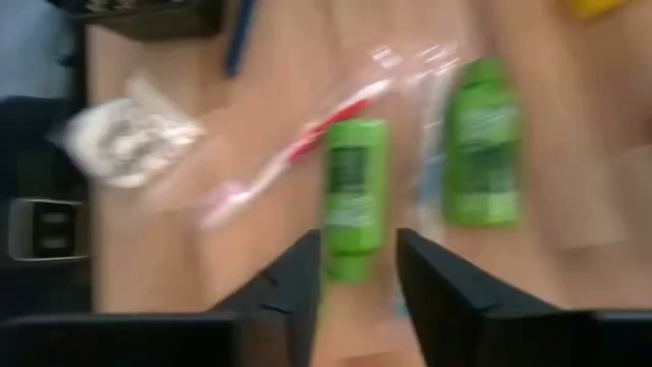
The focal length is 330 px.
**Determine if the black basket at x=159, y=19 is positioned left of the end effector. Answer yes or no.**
yes

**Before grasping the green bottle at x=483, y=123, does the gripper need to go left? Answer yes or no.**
no

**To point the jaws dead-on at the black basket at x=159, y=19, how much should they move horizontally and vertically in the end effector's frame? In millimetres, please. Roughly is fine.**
143 millimeters to the left, 85 millimeters up

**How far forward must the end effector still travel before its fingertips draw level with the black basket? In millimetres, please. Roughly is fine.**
181 millimeters

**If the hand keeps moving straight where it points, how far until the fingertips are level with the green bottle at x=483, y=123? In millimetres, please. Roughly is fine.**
82 millimeters

